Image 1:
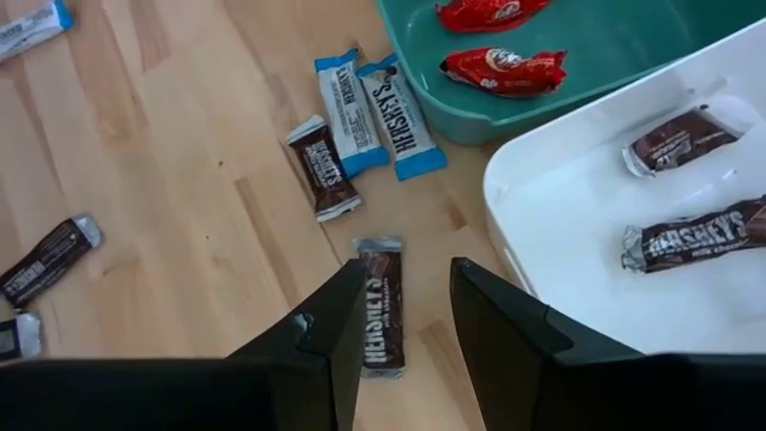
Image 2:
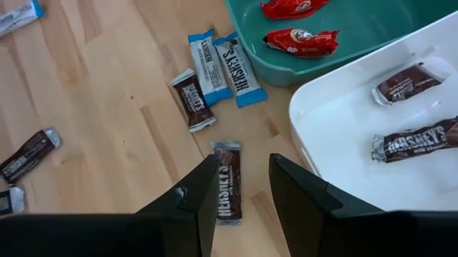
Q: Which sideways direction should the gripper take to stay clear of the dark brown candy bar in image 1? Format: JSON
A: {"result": "left"}
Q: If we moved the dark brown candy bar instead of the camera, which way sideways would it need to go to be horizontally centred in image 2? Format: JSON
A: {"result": "left"}
